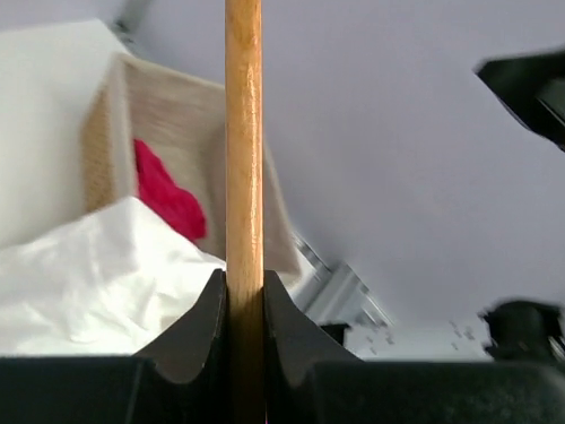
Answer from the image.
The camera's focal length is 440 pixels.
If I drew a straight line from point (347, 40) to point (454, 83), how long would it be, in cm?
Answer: 19.6 cm.
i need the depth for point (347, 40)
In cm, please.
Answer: 78.9 cm.
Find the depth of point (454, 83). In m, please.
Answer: 0.740 m.
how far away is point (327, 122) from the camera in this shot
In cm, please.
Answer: 87.2 cm.
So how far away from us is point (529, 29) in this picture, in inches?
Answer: 26.3 in.
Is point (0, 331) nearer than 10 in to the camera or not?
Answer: No.
